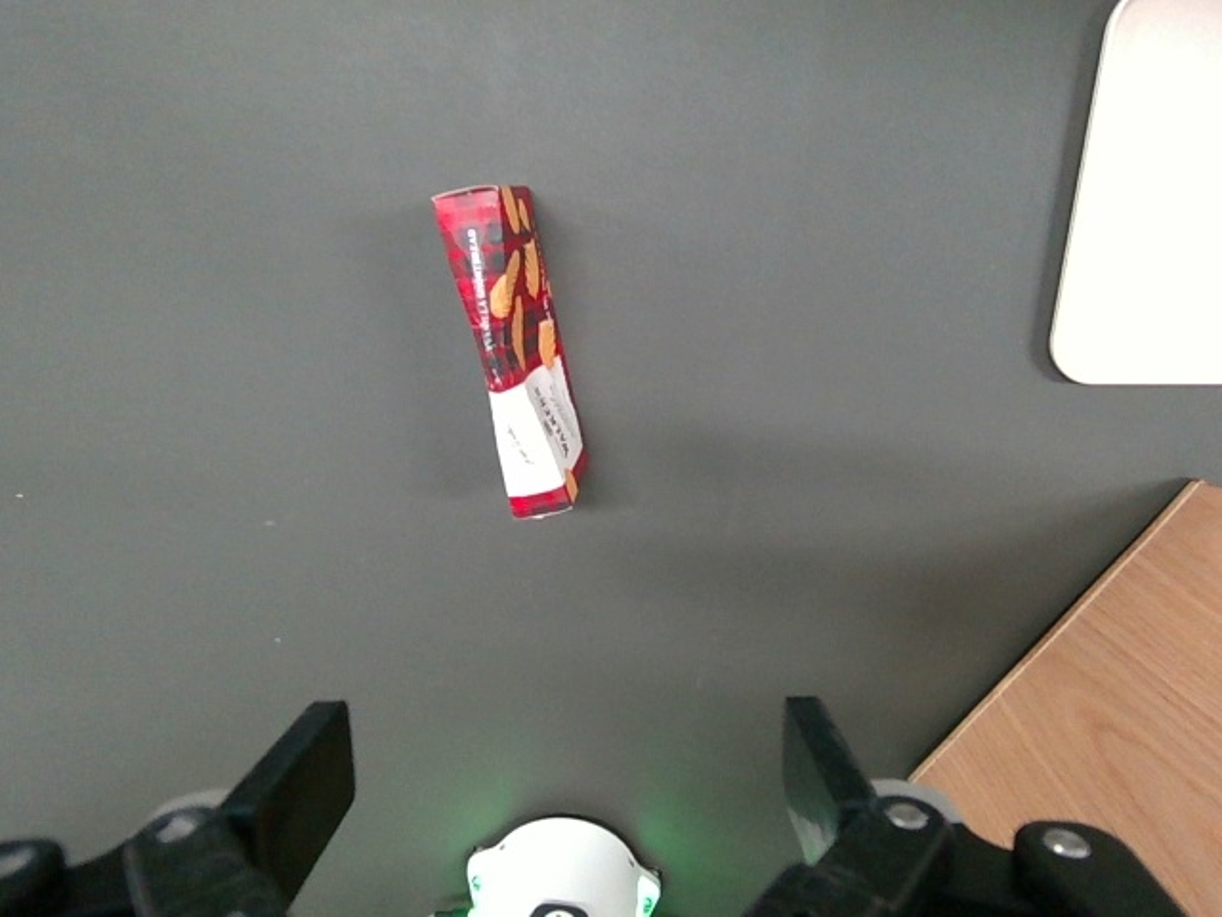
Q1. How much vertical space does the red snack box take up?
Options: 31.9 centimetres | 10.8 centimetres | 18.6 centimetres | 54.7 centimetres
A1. 10.8 centimetres

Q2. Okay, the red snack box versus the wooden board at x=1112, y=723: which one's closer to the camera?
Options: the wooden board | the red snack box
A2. the red snack box

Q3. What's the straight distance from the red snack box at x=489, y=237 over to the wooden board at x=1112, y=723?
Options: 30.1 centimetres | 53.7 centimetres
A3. 53.7 centimetres

